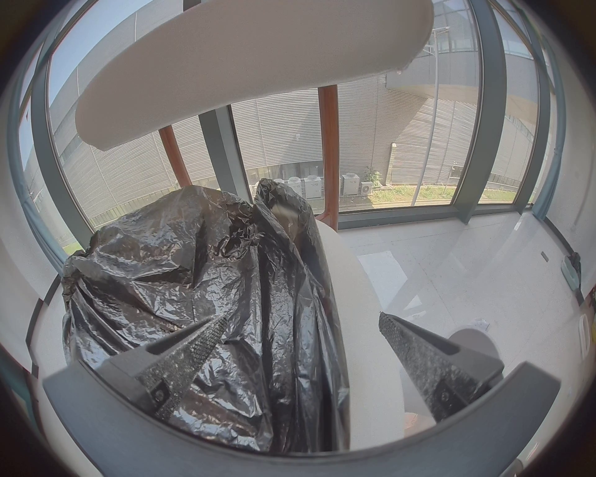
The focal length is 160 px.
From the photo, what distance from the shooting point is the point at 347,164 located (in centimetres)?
73.6

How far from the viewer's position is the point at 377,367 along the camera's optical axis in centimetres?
9.1

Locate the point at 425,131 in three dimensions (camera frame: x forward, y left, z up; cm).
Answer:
(61.7, -68.1, 57.1)

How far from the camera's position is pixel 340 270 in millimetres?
162

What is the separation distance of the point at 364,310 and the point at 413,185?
102.6 cm

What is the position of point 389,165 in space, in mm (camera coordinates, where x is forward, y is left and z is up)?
(747, -493, 390)

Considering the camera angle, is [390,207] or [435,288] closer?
[435,288]

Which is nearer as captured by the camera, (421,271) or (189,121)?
(189,121)

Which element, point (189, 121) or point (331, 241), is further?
point (189, 121)

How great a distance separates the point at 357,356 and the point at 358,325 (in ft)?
0.082

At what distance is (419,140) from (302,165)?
25.85 inches

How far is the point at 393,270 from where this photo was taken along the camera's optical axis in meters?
0.649

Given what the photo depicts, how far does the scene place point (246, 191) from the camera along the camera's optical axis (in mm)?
743

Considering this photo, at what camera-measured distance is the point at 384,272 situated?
64.9 centimetres

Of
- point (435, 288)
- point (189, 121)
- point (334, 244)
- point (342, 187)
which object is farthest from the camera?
point (342, 187)

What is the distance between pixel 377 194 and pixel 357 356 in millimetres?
927

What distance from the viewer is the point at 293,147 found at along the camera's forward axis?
667 millimetres

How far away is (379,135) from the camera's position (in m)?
0.643

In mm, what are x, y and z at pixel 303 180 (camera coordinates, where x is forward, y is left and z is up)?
(775, -29, 292)

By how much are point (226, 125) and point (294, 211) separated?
1.875 ft

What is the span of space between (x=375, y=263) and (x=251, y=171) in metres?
0.719

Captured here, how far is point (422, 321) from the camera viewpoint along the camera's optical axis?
0.462m

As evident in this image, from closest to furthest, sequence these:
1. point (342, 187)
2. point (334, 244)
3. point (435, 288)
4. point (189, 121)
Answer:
point (334, 244)
point (189, 121)
point (435, 288)
point (342, 187)
